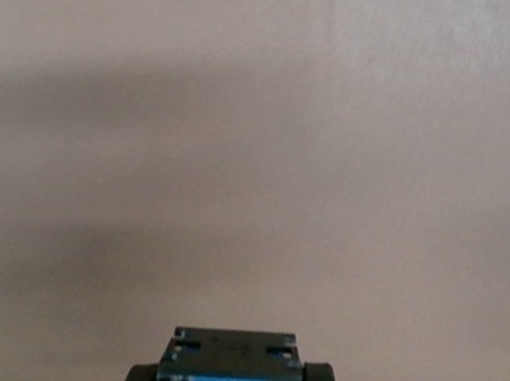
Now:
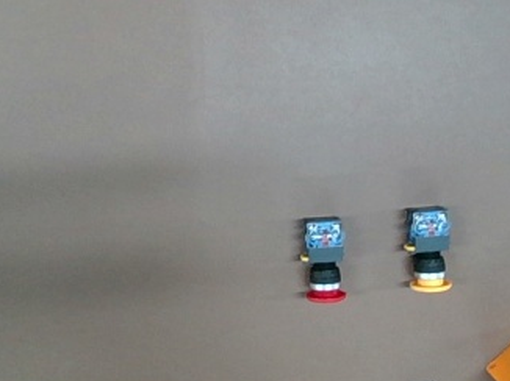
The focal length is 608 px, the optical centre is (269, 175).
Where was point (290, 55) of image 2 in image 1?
[484, 46]
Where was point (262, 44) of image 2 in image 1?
[435, 25]
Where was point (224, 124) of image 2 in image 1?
[359, 164]
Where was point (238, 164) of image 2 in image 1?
[379, 233]
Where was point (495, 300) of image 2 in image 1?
out of view
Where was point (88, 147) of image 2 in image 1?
[122, 199]
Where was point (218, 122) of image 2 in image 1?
[348, 162]
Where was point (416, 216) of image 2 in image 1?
out of view
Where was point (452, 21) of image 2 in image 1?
out of view
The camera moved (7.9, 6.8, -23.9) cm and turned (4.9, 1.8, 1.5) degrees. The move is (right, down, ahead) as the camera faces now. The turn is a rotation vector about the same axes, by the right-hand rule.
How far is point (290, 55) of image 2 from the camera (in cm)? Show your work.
Match in image 1: (484, 46)
Lens distortion: small
With the camera's turn undone = (484, 46) rotated by (-4.9, -1.8, -1.5) degrees = (457, 95)
Shift in x = 457 - 290 = 167 px
Pixels from centre = 457 - 269 = 188 px
Depth = (focal length * move right - pixels from centre * move ahead) / shift = (608 * 7.9 - 188 * (-23.9)) / 167 = (4803.2 - (-4493.2)) / 167 = 9296.4 / 167 = 55.7 cm
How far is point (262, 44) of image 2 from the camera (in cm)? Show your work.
Match in image 1: (435, 25)
Lens distortion: small
With the camera's turn undone = (435, 25) rotated by (-4.9, -1.8, -1.5) degrees = (409, 76)
Shift in x = 409 - 262 = 147 px
Pixels from centre = 409 - 269 = 140 px
Depth = (focal length * move right - pixels from centre * move ahead) / shift = (608 * 7.9 - 140 * (-23.9)) / 147 = (4803.2 - (-3346)) / 147 = 8149.2 / 147 = 55.4 cm
